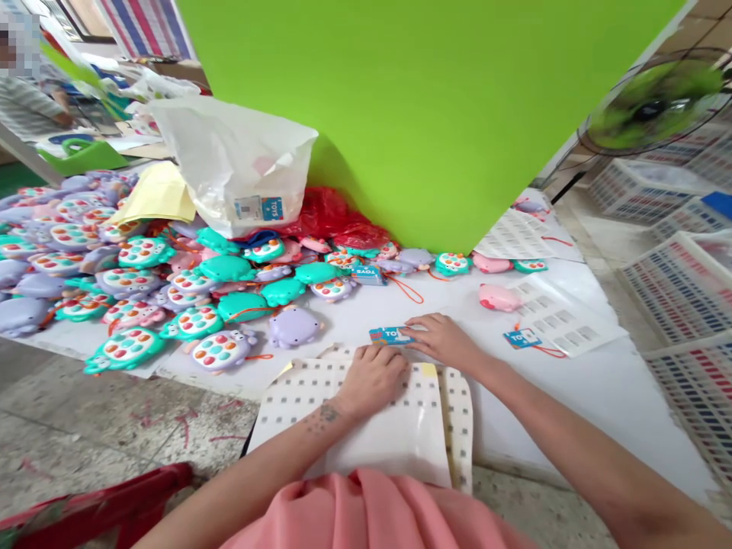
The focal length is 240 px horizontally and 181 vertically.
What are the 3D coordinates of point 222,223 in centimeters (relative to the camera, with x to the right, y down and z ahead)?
(-26.9, -12.7, 43.8)

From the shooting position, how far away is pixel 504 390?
0.316 meters

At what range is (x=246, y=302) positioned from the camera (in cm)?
43.9

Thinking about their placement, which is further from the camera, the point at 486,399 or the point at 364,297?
the point at 364,297

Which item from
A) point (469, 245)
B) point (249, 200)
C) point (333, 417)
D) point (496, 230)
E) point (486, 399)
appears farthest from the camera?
point (496, 230)

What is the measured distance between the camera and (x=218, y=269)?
0.426 metres

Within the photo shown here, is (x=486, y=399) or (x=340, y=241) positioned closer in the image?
(x=486, y=399)

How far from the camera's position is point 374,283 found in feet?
1.665

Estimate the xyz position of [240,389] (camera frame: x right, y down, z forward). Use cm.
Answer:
(-19.1, 23.1, 36.0)

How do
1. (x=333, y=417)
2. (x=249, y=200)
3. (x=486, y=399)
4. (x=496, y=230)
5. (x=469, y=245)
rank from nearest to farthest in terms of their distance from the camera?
(x=333, y=417)
(x=486, y=399)
(x=249, y=200)
(x=469, y=245)
(x=496, y=230)

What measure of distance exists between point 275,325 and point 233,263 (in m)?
0.179

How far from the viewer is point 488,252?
0.587 m

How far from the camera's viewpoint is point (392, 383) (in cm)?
33.9

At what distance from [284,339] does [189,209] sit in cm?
39.2

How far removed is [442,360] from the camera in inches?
14.30

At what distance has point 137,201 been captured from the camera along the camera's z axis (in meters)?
0.457

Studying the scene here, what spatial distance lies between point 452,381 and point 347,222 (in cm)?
45.8

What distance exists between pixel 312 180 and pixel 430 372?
0.522 meters

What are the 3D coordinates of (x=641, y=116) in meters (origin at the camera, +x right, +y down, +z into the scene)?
(1.238, -0.945, 1.073)

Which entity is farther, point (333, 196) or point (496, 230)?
point (496, 230)

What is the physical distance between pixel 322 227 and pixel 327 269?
14.1 cm

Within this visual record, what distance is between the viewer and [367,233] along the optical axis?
0.541 meters

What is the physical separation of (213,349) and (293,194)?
40.1 centimetres
